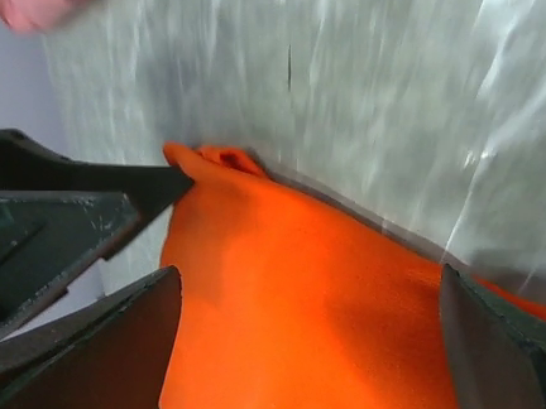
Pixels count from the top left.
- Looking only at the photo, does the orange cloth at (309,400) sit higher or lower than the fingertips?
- lower
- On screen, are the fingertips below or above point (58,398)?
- above
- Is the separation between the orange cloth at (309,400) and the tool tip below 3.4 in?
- yes
